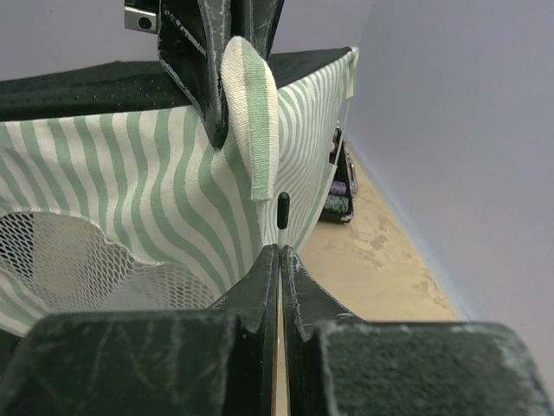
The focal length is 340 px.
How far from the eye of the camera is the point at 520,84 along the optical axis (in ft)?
1.764

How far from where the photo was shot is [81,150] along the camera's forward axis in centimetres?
18.2

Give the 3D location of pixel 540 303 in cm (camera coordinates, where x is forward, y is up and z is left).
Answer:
(55.8, -15.0, -42.6)

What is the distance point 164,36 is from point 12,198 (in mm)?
138

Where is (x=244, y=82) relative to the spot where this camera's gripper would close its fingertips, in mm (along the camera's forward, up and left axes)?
(-28, 65, 13)

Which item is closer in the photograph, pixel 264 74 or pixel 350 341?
pixel 350 341

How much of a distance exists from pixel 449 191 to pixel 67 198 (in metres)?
0.672

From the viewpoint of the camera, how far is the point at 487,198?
61.4 centimetres

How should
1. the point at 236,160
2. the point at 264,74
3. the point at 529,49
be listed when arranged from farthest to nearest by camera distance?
the point at 529,49 → the point at 236,160 → the point at 264,74

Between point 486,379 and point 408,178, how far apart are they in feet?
2.630

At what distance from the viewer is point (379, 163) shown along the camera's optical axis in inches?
33.78

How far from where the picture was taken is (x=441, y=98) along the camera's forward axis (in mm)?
671

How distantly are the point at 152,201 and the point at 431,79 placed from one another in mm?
681

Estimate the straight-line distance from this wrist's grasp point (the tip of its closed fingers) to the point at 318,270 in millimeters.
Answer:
514

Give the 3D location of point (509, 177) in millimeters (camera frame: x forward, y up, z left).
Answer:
(574, 61, -384)

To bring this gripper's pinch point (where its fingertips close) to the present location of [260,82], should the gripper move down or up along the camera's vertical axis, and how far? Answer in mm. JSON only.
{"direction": "up", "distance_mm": 65}

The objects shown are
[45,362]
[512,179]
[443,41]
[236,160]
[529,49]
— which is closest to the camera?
[45,362]

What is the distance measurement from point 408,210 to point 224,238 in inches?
27.48

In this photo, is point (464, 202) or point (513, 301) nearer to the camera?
point (513, 301)

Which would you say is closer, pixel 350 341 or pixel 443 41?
pixel 350 341

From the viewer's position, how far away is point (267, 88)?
122mm

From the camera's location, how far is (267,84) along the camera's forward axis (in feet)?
0.400

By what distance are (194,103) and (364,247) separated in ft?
1.985

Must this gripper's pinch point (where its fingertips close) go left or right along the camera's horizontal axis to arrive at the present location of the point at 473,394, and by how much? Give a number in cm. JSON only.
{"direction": "right", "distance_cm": 1.8}

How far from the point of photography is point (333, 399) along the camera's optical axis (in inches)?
1.19

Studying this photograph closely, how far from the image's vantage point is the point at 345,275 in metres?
0.659

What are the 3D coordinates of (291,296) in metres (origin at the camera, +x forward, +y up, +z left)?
(0.091, -0.022, -0.002)
